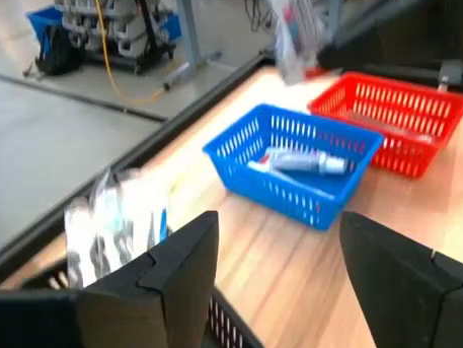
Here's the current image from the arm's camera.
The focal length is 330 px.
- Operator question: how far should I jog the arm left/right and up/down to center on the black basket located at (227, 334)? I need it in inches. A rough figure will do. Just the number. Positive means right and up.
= (-1, -5)
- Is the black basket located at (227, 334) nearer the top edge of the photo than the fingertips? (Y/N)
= N.
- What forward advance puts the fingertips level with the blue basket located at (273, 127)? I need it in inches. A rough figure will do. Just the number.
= 12
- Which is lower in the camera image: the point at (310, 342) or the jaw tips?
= The point at (310, 342).
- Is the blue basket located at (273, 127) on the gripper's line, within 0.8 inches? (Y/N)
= N.
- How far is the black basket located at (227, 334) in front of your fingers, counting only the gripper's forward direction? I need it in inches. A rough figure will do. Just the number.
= 3
